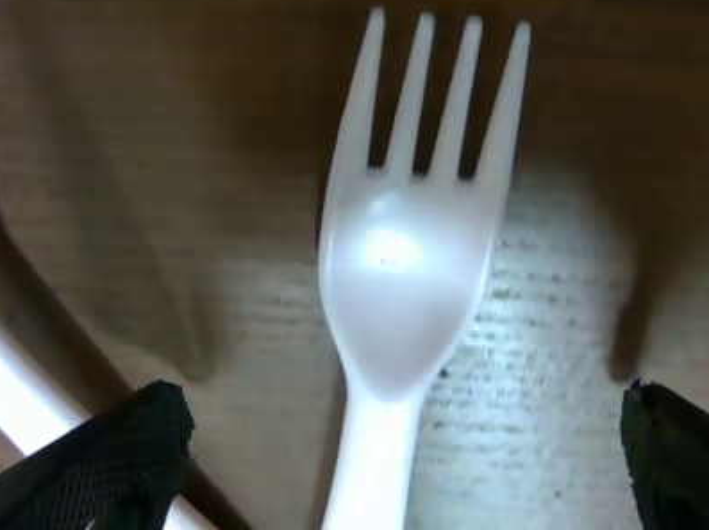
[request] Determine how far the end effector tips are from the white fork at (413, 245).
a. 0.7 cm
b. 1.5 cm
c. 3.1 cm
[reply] c
